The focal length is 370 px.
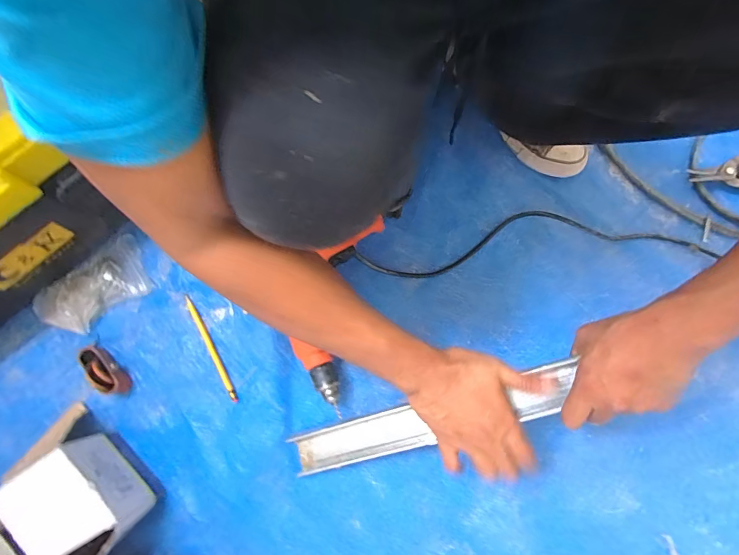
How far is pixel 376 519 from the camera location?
48.3cm

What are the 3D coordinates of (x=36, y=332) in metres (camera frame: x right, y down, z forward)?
(-0.461, 0.077, 0.518)

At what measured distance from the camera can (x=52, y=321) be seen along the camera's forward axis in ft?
1.645

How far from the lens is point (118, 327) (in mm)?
524

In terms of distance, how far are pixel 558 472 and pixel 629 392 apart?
20.7 centimetres

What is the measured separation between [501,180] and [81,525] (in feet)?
2.208

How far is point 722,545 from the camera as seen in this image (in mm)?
483

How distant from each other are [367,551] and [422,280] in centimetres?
36.0

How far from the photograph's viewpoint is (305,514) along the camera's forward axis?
47.7 centimetres

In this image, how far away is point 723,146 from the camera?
621 mm

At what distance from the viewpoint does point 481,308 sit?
0.553 meters

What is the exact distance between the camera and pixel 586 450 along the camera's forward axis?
1.660ft

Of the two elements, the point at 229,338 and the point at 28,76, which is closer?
the point at 28,76

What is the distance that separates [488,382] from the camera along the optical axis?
40.1 centimetres

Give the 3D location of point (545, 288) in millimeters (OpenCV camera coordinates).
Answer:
(266, 16, 566)

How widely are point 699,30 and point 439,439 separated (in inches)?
16.26

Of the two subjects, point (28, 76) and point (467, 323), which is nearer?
point (28, 76)

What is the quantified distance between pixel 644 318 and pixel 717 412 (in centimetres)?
32.1

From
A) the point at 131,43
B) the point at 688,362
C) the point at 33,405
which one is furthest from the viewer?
the point at 33,405

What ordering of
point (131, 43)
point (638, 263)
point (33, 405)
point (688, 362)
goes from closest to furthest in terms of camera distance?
point (131, 43) → point (688, 362) → point (33, 405) → point (638, 263)

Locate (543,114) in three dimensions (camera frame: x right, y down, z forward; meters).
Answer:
(0.198, -0.184, 0.425)

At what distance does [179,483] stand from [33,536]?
14.6cm

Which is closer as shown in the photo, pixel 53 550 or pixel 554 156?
pixel 53 550
